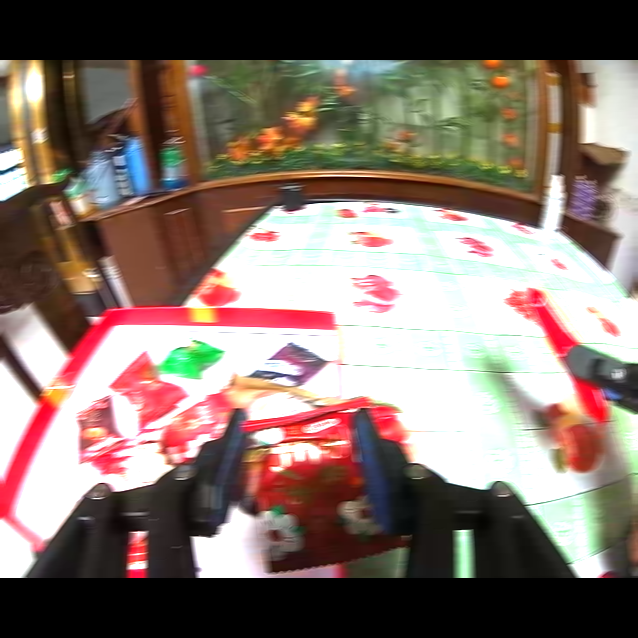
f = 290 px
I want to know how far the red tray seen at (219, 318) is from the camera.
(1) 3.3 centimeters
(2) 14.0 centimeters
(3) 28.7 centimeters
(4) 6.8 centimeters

3

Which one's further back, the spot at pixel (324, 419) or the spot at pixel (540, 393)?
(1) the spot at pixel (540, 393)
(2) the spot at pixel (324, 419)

1

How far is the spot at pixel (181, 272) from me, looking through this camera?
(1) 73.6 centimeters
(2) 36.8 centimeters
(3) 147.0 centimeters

3

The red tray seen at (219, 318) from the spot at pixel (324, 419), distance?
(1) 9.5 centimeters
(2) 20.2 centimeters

2

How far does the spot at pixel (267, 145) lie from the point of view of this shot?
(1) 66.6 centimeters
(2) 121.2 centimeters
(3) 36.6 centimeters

2

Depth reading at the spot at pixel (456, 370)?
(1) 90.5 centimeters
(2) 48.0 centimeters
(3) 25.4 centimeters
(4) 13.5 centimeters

3

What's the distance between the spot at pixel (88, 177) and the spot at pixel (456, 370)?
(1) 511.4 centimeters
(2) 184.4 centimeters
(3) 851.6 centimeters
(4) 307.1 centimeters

2

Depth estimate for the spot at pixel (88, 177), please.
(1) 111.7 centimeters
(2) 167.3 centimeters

1

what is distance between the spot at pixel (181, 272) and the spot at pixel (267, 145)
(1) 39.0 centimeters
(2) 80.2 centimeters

2

